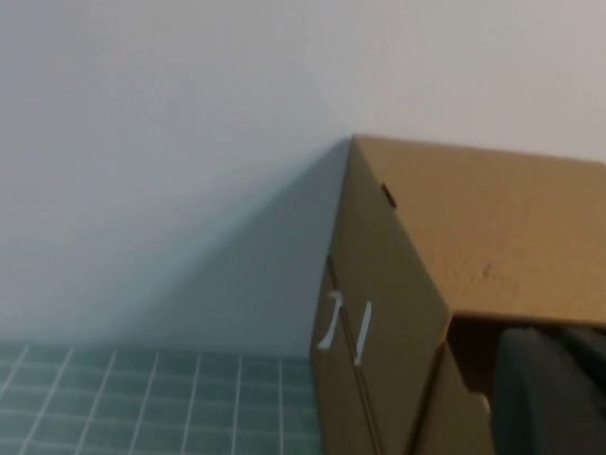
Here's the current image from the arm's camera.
### At what distance from the camera does the point at (182,163) appear in m?
0.695

### what is distance of the point at (355,393) to the camera
In m, please.
0.566

### Please tell me the depth of the point at (336,1) as seen from the camera. In m, please.
0.626

### the point at (71,94) further from lens than the point at (175,347)
Answer yes or no.
No.

### I'm wondering how far the point at (355,393) is from the point at (182,163). In m, please.
0.297

### What's the depth to the point at (237,327) in m?
0.795

### distance from camera to the point at (445,218) in m?
0.512

